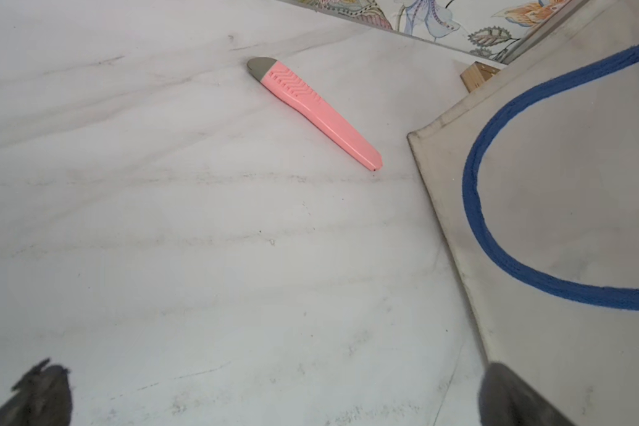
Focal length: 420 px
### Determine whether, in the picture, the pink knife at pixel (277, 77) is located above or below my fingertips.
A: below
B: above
B

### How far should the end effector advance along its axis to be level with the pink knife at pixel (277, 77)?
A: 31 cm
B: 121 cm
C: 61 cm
A

